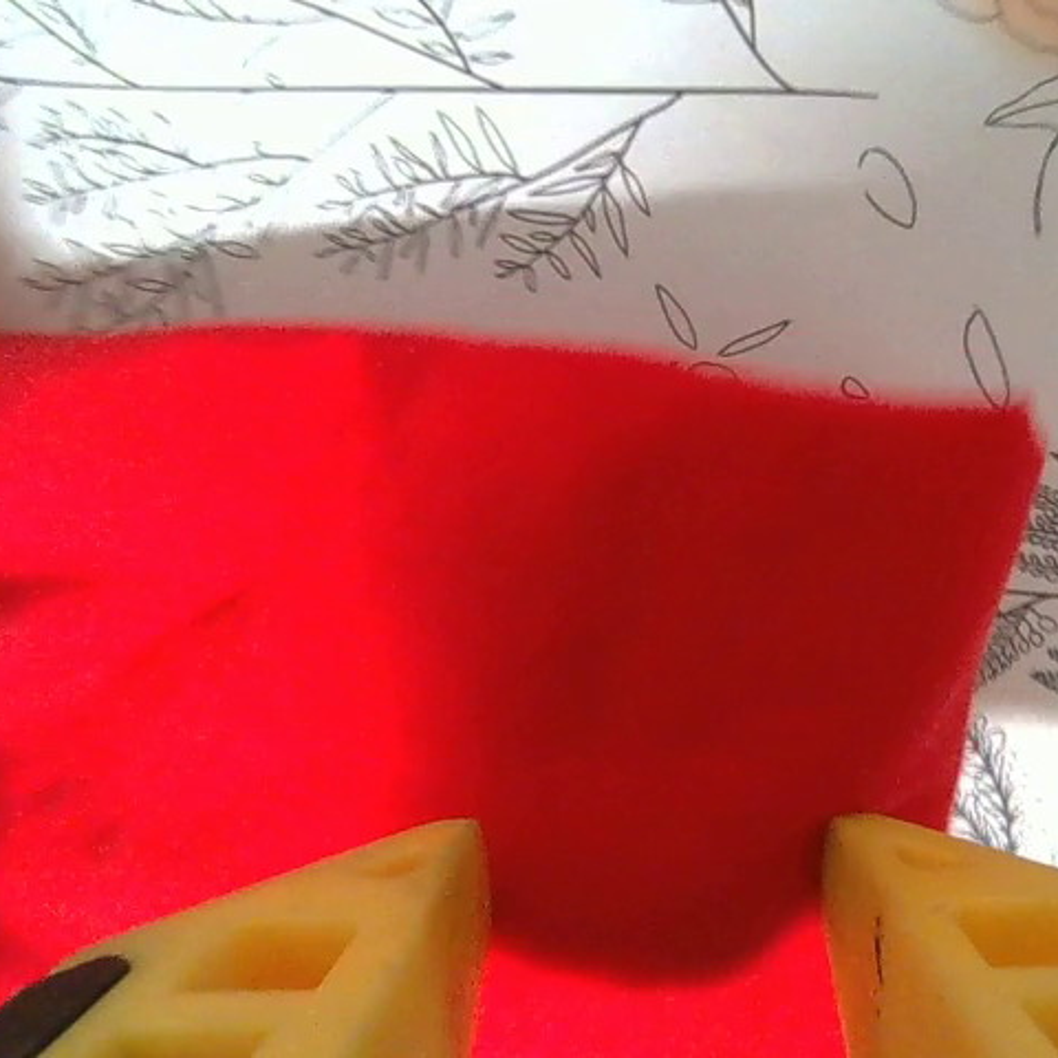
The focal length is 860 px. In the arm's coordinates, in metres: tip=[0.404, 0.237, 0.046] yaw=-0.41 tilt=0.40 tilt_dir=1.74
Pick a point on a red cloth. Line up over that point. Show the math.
Red cloth: pixel (289, 596)
Going straight down, the gripper lands at: (671, 823)
Gap right in the picture ≈ -0.058 m
Gap up in the picture ≈ 0.023 m
Picture right, in the arm's axes = (cos(yaw), sin(yaw)) = (cos(-0.41), sin(-0.41)) = (0.917, -0.399)
Picture up, in the arm's axes = (-sin(yaw), cos(yaw)) = (0.399, 0.917)
Move = gap right * picture right + gap up * picture up = -0.058 * (0.917, -0.399) + 0.023 * (0.399, 0.917) = (-0.044, 0.044) m
New position = tip + move = (0.404, 0.237) + (-0.044, 0.044) = (0.360, 0.281) m
Length of the move = sqrt((-0.044)^2 + 0.044^2) = 0.062 m
Lined up to begin with (within 0.02 m)? 0.062 >= 0.02, so no
